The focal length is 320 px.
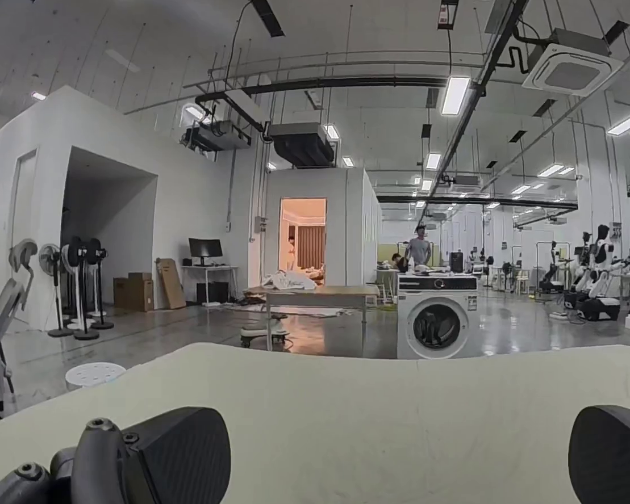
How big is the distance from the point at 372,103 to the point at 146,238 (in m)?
6.459

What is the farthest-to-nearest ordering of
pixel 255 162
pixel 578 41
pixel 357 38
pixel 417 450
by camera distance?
pixel 255 162, pixel 357 38, pixel 578 41, pixel 417 450

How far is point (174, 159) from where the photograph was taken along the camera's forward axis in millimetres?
5858

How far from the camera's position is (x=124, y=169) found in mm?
4991

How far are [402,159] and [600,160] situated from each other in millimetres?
5632

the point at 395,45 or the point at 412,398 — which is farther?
the point at 395,45

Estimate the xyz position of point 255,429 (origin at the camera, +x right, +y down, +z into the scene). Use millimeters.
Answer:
(-158, 407, 683)

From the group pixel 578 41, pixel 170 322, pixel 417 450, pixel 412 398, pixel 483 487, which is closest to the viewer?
pixel 483 487

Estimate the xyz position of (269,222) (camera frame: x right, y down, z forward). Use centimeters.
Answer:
(-111.1, -69.6, 779.6)

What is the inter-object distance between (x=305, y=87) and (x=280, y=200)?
3304mm

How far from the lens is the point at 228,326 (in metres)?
4.550

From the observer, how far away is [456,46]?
517.6 cm

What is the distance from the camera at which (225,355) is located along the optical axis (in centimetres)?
126.7

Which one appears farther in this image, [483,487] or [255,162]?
[255,162]

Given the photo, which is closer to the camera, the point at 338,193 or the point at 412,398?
the point at 412,398

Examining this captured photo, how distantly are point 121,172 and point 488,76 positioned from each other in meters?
6.214

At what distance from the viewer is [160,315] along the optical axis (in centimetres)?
496.6

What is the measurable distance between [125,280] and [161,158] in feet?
7.352

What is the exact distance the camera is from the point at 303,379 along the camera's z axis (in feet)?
3.316

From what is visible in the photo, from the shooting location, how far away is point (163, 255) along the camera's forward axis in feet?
18.599

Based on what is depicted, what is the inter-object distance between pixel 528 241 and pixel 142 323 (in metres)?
8.848

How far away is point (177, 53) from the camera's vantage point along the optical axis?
6169 millimetres

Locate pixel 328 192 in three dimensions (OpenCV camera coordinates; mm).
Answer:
(294, -1401, 7500)
